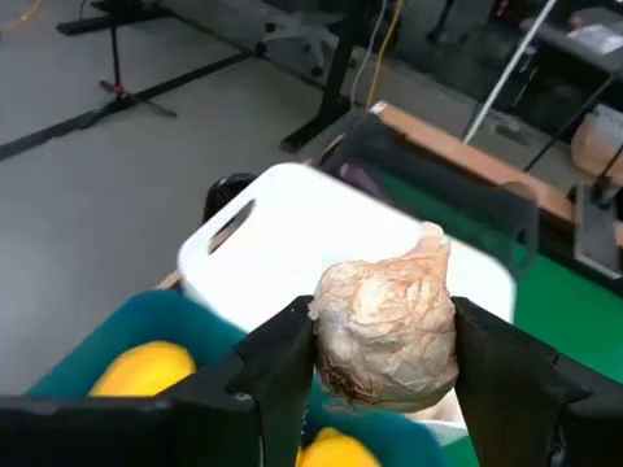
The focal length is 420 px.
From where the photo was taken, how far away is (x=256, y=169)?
1.78m

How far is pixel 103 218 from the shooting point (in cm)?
143.0

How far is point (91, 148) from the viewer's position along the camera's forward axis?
1647mm

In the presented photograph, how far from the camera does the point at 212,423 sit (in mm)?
47

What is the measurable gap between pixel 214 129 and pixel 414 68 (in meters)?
1.82

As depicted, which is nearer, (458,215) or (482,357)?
(482,357)

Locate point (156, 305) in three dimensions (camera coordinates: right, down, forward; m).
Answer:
(-0.085, 0.040, 0.241)

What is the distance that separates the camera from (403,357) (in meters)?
0.09

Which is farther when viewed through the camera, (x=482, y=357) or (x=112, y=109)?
(x=112, y=109)

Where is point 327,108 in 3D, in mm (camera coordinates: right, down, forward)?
(85, -626, 2106)

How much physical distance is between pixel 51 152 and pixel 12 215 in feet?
1.09

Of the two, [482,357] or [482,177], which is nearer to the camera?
[482,357]

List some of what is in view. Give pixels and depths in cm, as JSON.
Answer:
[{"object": "white bin", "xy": [343, 247], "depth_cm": 34.0}, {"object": "whitish garlic bulb", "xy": [384, 323], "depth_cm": 8.8}]

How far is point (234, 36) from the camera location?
2.60 metres

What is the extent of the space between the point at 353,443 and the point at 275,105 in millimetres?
2087

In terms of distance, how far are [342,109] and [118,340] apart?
208.5cm

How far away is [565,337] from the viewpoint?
369mm

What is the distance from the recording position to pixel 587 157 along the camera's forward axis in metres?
2.32
